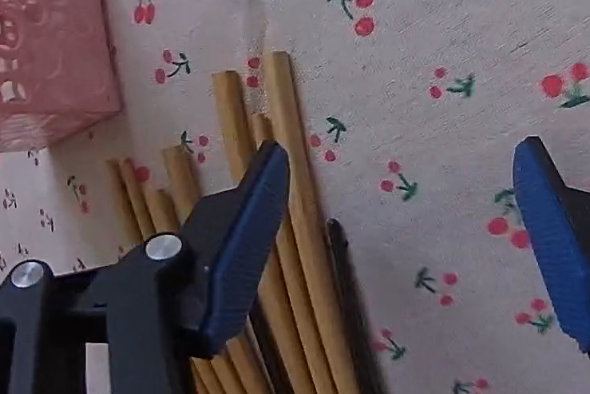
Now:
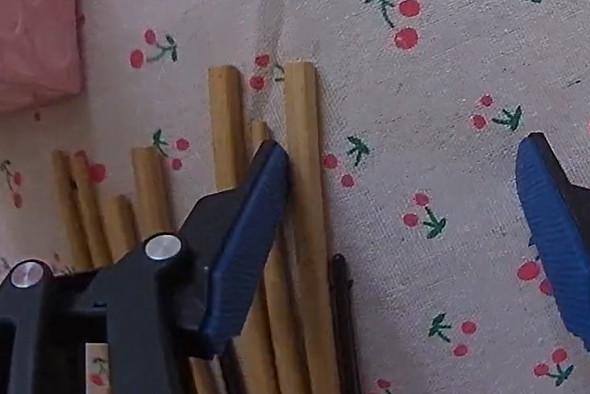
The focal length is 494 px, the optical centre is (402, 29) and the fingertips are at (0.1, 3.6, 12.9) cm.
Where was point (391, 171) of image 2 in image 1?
[365, 143]
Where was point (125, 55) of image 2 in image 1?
[151, 74]
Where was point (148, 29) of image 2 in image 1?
[164, 50]
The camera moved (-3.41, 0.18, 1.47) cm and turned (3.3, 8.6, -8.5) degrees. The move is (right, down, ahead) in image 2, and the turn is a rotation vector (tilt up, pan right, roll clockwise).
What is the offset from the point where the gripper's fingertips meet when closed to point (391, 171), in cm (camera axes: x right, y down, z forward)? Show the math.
Match in image 1: (365, 143)
Lens distortion: small
With the camera's turn undone = (365, 143) rotated by (-3.3, -8.6, 8.5) degrees = (269, 164)
Shift in x = 269 - 391 = -122 px
Pixels from centre = 269 - 402 = -133 px
Depth = (focal length * move right - pixels from centre * move ahead) / shift = (494 * (-3.41) - (-133) * 1.47) / (-122) = (-1684.54 - (-195.51)) / (-122) = -1489.03 / (-122) = 12.2 cm
Right of the camera = (x - centre x) * depth / focal length = (391 - 402) * 12.2 / 494 = -0.3 cm
Down from the camera = (y - centre y) * depth / focal length = (171 - 29) * 12.2 / 494 = 3.5 cm
Offset = (right, down, depth) - fingertips = (-0.3, 3.5, 12.2) - (0.1, 3.6, 12.9) = (-0.4, -0.1, -0.7) cm
Is that point where the fingertips would close? yes
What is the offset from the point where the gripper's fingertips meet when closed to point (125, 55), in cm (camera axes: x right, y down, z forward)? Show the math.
Match in image 1: (151, 74)
Lens distortion: large, but it has little effect on this depth
With the camera's turn undone = (151, 74) rotated by (-3.3, -8.6, 8.5) degrees = (41, 61)
Shift in x = 41 - 125 = -84 px
Pixels from centre = 41 - 402 = -361 px
Depth = (focal length * move right - pixels from centre * move ahead) / shift = (494 * (-3.41) - (-361) * 1.47) / (-84) = (-1684.54 - (-530.67)) / (-84) = -1153.87 / (-84) = 13.7 cm
Right of the camera ≈ -8.7 cm
Down from the camera ≈ 0.8 cm
Offset = (right, down, depth) - fingertips = (-8.7, 0.8, 13.7) - (0.1, 3.6, 12.9) = (-8.8, -2.8, 0.8) cm
Is that point where the fingertips would close? no
